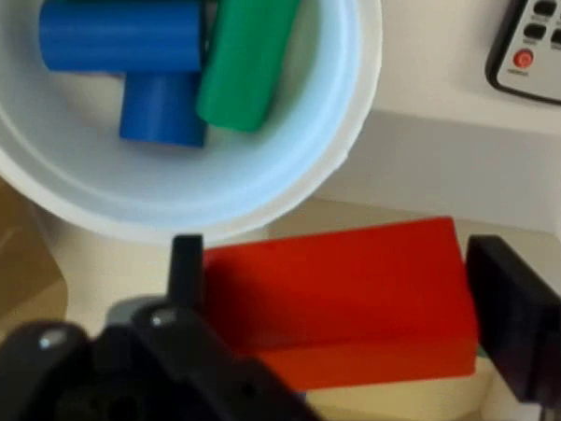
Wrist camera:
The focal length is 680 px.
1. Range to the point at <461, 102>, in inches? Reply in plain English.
Looking through the camera, the point at <461, 102> is about 11.5 in away.
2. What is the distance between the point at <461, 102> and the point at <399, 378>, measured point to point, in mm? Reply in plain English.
In the real scene, the point at <461, 102> and the point at <399, 378> are separated by 164 mm, point to point.
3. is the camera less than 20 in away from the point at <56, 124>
Yes
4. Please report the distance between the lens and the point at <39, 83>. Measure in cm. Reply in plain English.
The point at <39, 83> lies at roughly 25.4 cm from the camera.
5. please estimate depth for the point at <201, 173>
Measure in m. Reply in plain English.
The point at <201, 173> has a depth from the camera of 0.278 m.
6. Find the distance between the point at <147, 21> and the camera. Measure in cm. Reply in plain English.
The z-distance from the camera to the point at <147, 21> is 22.9 cm.
